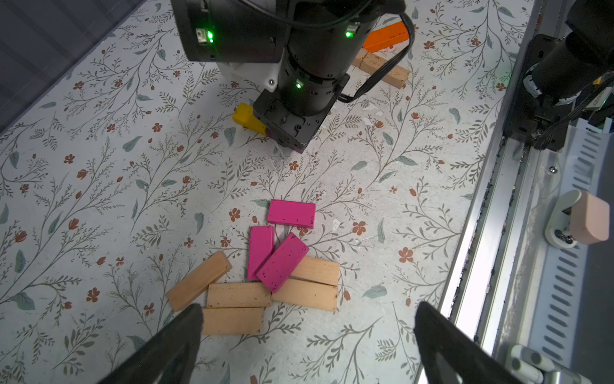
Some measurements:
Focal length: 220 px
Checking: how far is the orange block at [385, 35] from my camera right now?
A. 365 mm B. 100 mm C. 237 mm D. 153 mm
A
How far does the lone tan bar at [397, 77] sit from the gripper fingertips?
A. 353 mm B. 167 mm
A
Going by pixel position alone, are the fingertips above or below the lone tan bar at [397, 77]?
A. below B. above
A
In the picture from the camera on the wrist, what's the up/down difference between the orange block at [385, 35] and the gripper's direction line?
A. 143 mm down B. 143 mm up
B
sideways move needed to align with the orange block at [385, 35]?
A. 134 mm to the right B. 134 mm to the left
A
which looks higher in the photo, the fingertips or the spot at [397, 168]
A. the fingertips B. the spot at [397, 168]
B
